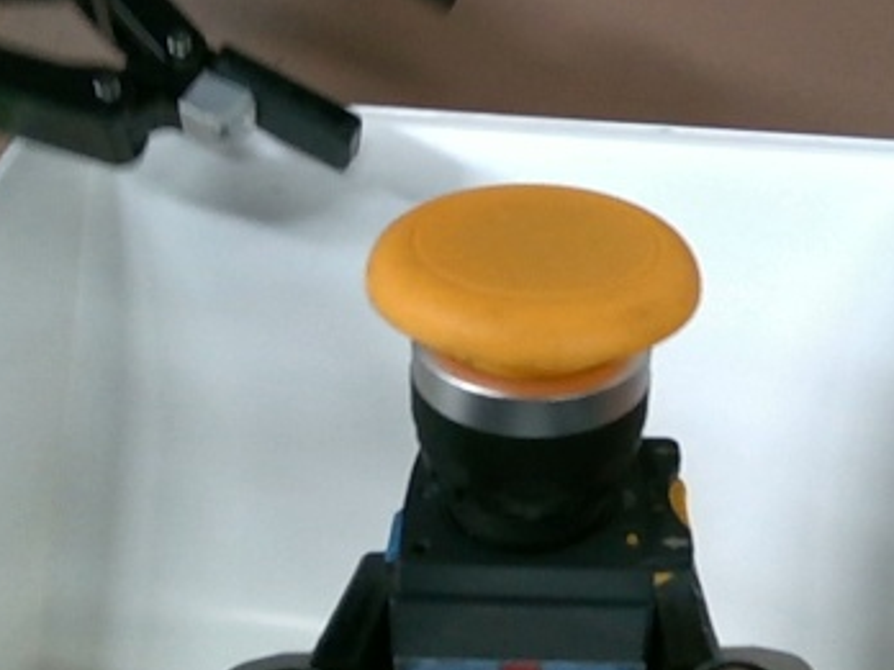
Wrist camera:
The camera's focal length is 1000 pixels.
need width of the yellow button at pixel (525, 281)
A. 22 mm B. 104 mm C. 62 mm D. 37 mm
D.

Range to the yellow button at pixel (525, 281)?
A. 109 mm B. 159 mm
A.

